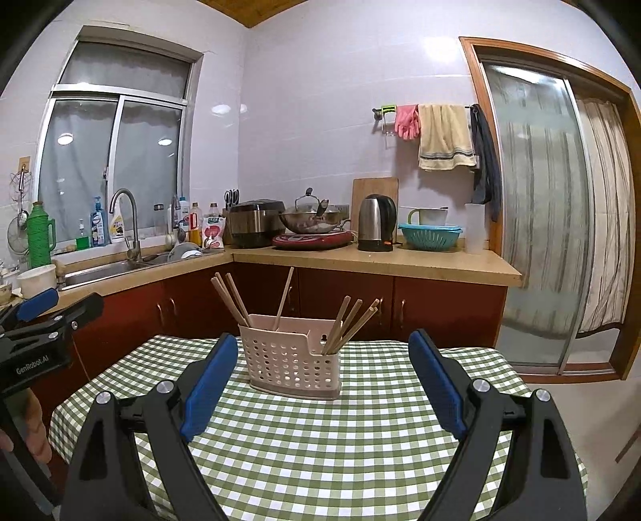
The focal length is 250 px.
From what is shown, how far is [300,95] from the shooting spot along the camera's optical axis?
135.5cm

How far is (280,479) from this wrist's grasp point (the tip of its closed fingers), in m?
0.281

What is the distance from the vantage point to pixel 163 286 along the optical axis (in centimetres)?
77.9

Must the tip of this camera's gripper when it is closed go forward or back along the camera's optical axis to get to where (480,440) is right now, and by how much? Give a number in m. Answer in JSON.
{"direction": "back", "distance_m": 0.083}

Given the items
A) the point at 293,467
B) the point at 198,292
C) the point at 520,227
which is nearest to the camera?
the point at 293,467

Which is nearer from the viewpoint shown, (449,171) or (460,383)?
(460,383)

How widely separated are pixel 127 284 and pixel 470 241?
4.324 ft

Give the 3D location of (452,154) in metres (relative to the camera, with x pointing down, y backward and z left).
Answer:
(-0.559, -0.963, -0.625)

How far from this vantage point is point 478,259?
77.8 cm

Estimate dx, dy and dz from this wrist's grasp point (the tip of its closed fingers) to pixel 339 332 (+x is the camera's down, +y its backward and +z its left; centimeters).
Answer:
(5.6, -23.3, -2.6)

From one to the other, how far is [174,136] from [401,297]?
72.12 inches

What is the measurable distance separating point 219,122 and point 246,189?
592mm

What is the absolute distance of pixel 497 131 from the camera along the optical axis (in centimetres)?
89.4

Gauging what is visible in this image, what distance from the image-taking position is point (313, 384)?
420 mm

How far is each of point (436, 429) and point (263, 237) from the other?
1104 millimetres

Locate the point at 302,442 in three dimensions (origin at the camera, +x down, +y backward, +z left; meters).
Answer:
(0.271, -0.320, 0.031)

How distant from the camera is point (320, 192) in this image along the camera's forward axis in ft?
4.723

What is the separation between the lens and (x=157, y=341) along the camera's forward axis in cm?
61.4

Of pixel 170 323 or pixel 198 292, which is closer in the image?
pixel 170 323

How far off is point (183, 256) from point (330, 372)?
3.054 ft

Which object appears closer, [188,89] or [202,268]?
[202,268]

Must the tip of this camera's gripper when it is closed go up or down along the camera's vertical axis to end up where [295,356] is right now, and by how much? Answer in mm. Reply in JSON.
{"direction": "down", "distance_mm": 112}

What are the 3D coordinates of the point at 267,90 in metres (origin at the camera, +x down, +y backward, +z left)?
(-1.364, -1.466, 0.414)

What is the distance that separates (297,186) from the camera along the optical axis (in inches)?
59.34

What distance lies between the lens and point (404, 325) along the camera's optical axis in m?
0.773

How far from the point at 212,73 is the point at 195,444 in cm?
216.9

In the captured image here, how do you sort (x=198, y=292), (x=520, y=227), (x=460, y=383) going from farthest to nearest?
1. (x=520, y=227)
2. (x=198, y=292)
3. (x=460, y=383)
